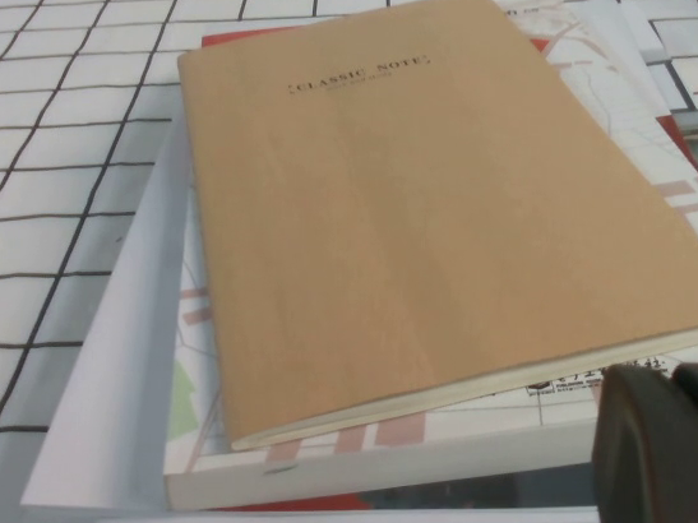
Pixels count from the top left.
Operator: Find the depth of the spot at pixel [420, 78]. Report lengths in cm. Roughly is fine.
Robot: 34cm, roughly.
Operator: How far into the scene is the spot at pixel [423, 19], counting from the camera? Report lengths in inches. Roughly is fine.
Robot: 15in, roughly.
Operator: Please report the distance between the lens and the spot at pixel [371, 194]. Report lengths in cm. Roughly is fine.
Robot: Maybe 29cm.
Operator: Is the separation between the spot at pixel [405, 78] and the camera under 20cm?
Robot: no
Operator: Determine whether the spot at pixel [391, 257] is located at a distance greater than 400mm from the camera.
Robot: no
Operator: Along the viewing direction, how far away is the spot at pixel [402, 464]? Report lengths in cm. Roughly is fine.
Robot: Its depth is about 22cm.
